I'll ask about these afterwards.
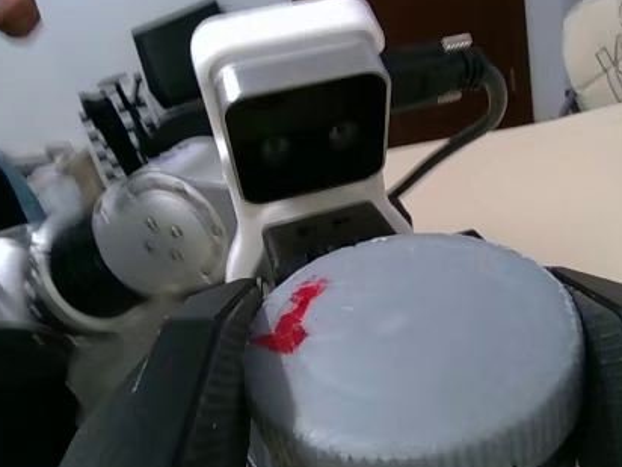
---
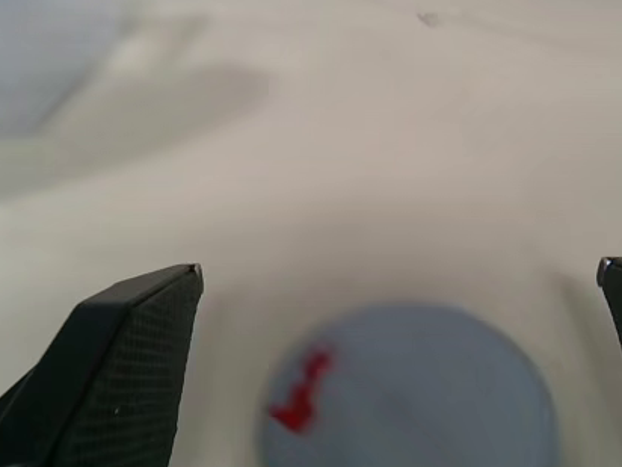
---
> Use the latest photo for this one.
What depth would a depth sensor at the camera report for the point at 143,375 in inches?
3.0 in or so.
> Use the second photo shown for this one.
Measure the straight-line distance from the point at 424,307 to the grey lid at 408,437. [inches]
~0.9 in
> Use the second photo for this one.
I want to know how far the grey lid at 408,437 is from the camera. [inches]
Close to 3.3 in.
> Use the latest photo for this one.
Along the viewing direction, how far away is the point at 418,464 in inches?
Somewhere near 3.1 in.
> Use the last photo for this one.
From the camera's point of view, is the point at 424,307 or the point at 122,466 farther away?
I think the point at 424,307.
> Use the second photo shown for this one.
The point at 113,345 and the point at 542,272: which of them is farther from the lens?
The point at 542,272 lies farther out.
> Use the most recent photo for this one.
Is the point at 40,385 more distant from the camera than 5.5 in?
no
